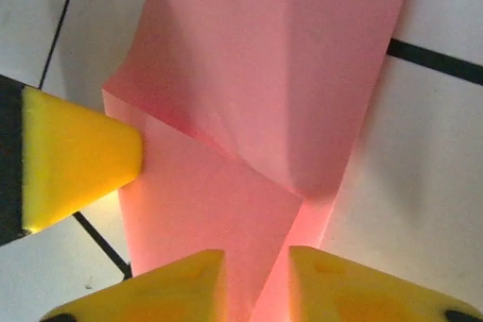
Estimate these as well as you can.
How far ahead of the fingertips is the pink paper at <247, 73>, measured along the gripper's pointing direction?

48 mm.

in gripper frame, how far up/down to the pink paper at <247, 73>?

Up 28 mm.

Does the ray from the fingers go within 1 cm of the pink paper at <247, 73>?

No.

